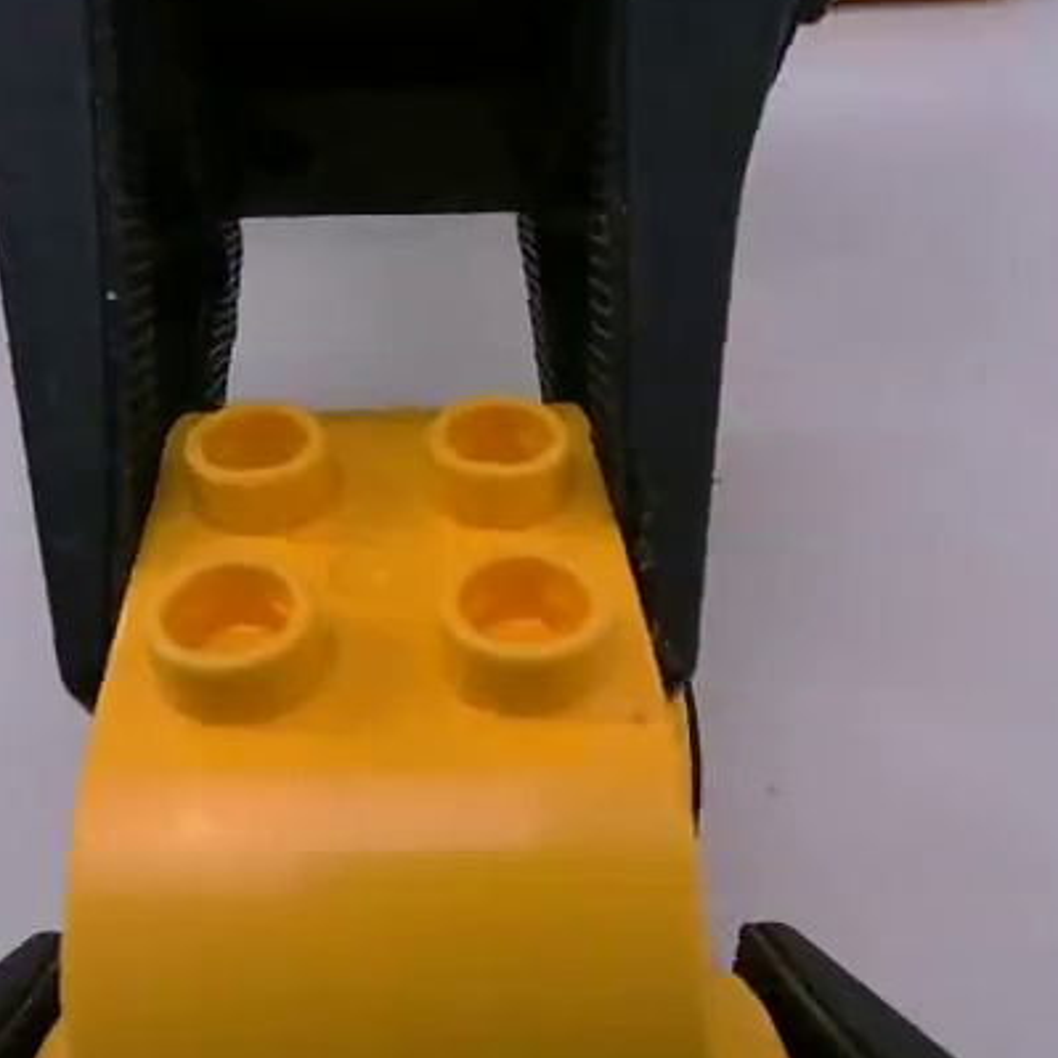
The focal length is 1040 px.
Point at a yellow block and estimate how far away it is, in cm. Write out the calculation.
Position in the image: (380, 953)
Edges: (78, 822), (690, 803)
Size in the image = √((690 − 78)² + (822 − 803)²) = 612 px
Physical size ≈ 3.3 cm
Distance from the camera = focal length × physical size / size in the image = 1040 × 3.3 / 612 = 5.6 cm
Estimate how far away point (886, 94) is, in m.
0.284
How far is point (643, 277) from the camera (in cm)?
7.2
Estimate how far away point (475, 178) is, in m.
0.129
